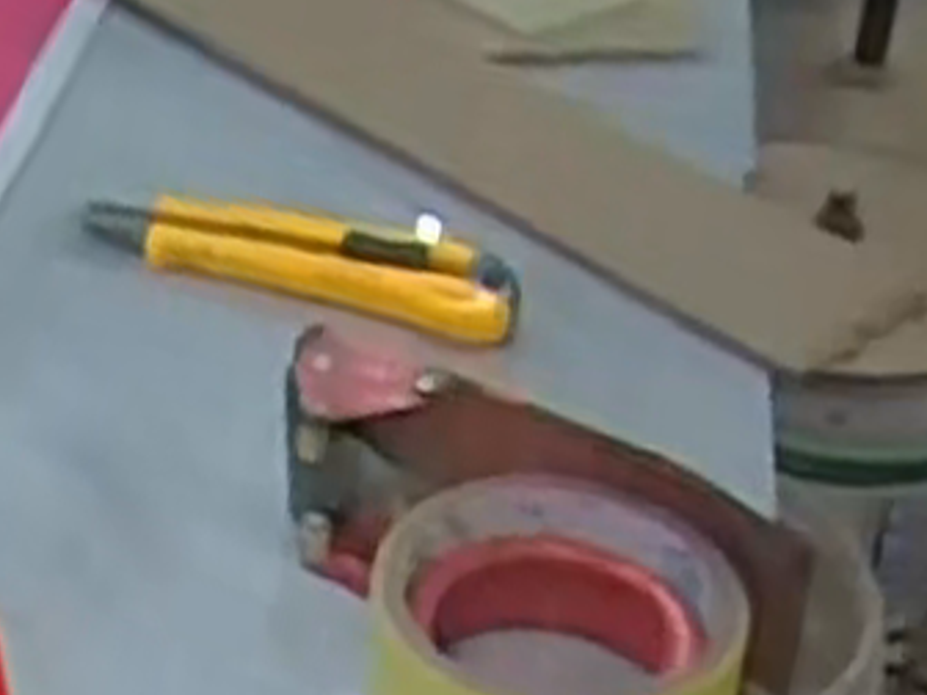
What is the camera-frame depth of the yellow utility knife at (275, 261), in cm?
71.7
